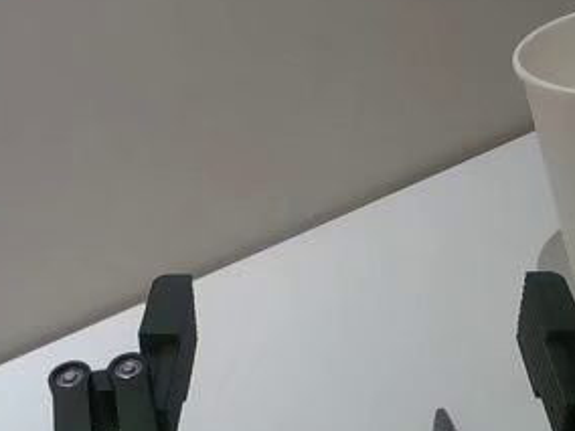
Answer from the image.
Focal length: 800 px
Relative to the camera, the spot at (306, 59) sits at a depth of 41.0cm.
Measured from the camera, the spot at (292, 122) is 42.3cm away.
The estimated distance from the spot at (292, 122) to the spot at (140, 225) is 9.5cm.
The real-world distance between the spot at (160, 229) and the spot at (523, 146) is approximately 21.2cm.
The spot at (306, 59) and the spot at (142, 257) are 13.5cm apart.
The spot at (142, 257) appears at a camera distance of 42.7cm.
The z-distance from the camera to the spot at (523, 146) is 45.9cm.
The spot at (160, 229) is at a depth of 42.3cm.
